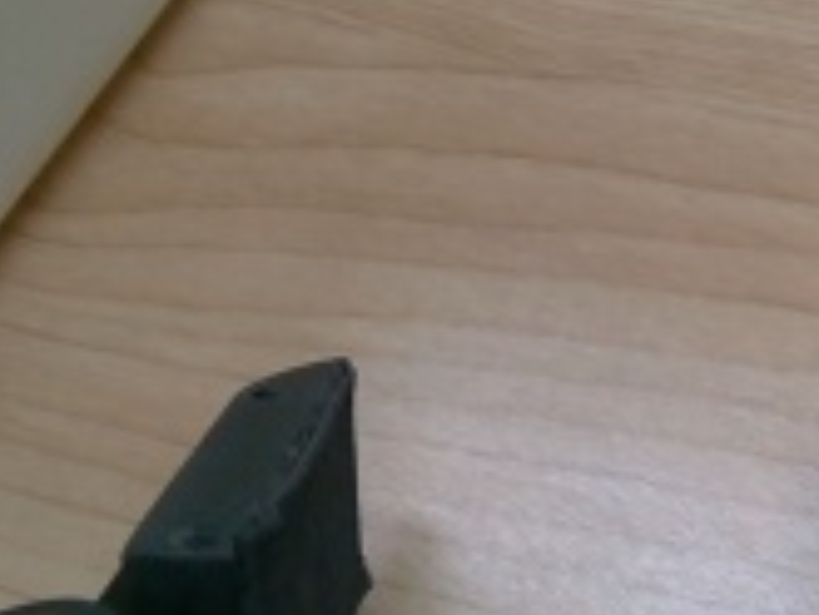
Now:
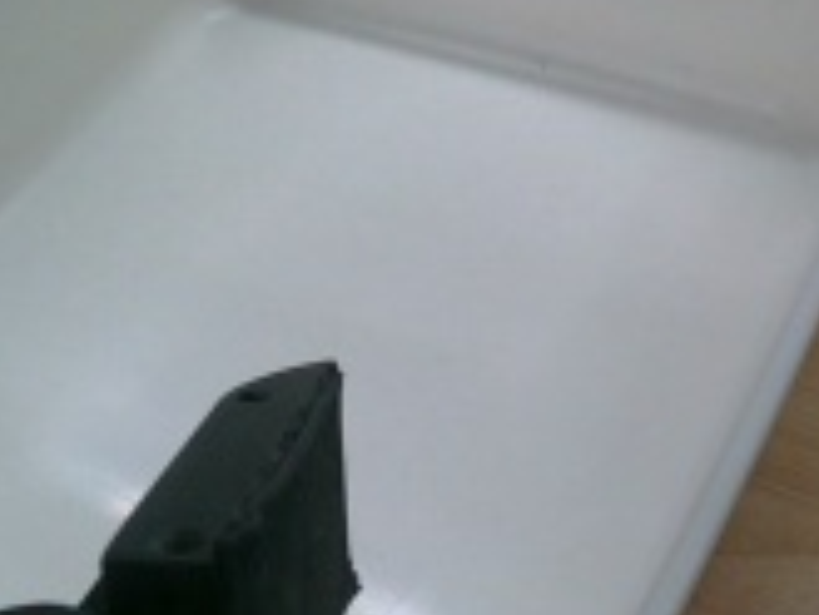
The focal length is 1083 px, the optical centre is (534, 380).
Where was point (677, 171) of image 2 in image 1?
out of view
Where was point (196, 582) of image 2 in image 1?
on the gripper
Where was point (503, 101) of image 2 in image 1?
out of view
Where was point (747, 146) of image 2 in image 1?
out of view
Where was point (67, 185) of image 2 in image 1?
out of view
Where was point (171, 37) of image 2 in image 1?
out of view
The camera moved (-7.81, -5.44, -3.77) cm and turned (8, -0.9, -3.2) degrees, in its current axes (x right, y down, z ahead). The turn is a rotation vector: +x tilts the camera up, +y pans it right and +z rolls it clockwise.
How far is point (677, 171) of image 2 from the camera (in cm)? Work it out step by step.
Match in image 1: out of view, so can't triangulate
Depth: about 24.6 cm
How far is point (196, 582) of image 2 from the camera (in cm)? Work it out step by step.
Match in image 1: it moves with the camera, so can't triangulate
Depth: about 6.9 cm
